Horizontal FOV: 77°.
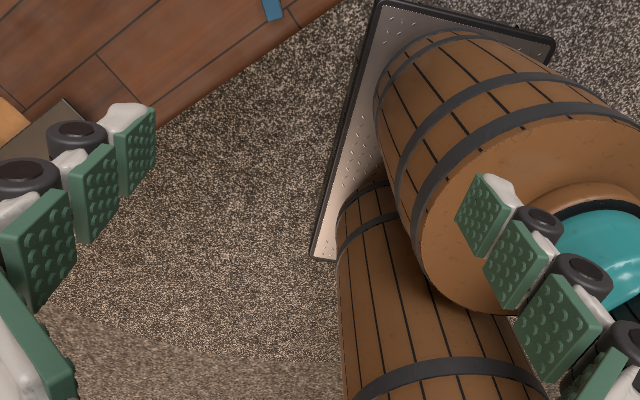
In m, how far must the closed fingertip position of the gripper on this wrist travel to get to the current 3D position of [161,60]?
0.40

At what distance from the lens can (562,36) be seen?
1143 mm

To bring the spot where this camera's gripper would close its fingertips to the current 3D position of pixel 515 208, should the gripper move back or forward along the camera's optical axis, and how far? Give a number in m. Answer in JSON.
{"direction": "back", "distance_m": 0.018}

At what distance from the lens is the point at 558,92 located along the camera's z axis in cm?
56.2

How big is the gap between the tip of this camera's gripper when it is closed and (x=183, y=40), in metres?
0.39

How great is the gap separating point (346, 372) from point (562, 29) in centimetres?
109.0

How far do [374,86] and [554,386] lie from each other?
1960mm

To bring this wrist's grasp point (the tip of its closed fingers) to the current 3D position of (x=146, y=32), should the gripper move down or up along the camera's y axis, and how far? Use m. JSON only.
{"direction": "up", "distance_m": 0.177}

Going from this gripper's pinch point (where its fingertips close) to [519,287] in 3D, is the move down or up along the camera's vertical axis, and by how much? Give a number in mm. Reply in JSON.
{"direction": "down", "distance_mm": 37}

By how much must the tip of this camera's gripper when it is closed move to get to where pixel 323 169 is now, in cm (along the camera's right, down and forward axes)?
(1.3, -9.2, 122.3)

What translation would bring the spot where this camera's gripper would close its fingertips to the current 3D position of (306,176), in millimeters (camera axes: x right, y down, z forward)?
(-46, -69, 1237)

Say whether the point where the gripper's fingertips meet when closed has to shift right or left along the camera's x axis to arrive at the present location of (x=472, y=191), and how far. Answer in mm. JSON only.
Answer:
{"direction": "right", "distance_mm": 58}

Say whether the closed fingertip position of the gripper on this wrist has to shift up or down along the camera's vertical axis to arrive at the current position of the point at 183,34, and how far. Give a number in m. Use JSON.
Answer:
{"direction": "up", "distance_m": 0.175}

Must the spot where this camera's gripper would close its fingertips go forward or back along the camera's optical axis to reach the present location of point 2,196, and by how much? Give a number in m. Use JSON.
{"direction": "back", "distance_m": 0.064}

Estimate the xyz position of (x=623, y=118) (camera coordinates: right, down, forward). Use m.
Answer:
(0.385, -0.103, 0.509)

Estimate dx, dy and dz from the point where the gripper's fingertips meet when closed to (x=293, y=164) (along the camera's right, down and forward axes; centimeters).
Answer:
(-8.9, -10.8, 121.1)

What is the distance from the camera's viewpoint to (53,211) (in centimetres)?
8.6

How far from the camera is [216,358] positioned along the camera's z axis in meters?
1.94

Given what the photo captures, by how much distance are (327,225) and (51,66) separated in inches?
36.58

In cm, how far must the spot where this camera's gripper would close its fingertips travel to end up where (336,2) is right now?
36.0
